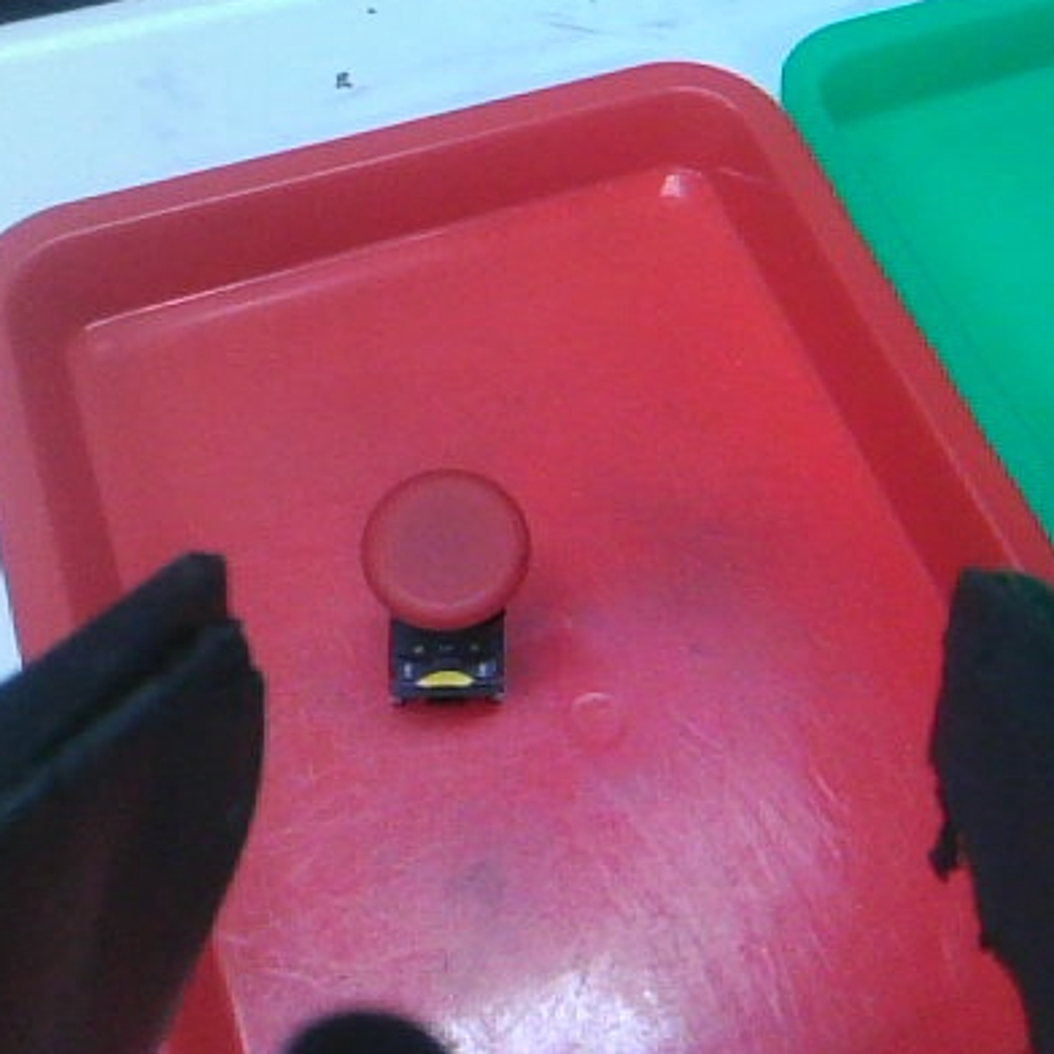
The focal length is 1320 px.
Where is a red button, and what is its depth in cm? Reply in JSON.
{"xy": [443, 540], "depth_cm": 29.7}
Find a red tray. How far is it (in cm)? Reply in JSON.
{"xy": [599, 292], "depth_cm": 42.9}
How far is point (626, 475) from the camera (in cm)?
39.4
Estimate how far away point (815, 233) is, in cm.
41.5
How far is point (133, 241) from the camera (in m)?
0.40
